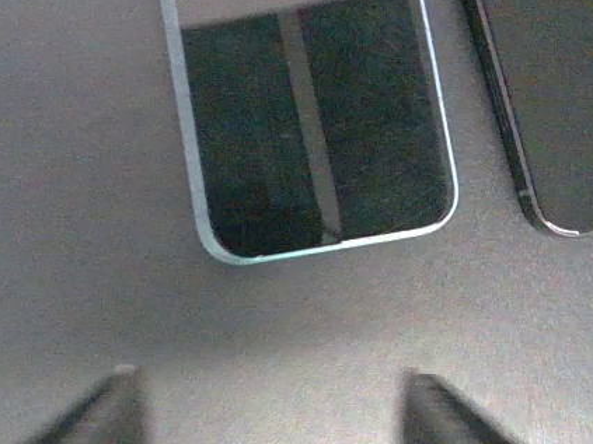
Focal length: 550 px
Operator: Can you tell how far pixel (199,163) is from the camera? Measure in cm.
Robot: About 15.6 cm.
Operator: I need the actual distance from pixel (391,350) to pixel (396,374), not the on-screen one. Measure in cm.
Robot: About 0.7 cm, straight-line.
Operator: What's the camera's distance to pixel (241,205)? Measure in cm.
Robot: Approximately 15.5 cm.
Operator: Depth to pixel (189,420), please. Measure in cm.
Robot: Pixel (189,420) sits about 15.4 cm away.
Operator: How much distance separates the camera from pixel (391,350)? Measure in cm.
Robot: Depth: 15.9 cm.
Operator: How far is pixel (396,374) from where the picture was taken? Measure in cm.
Robot: Roughly 15.9 cm.
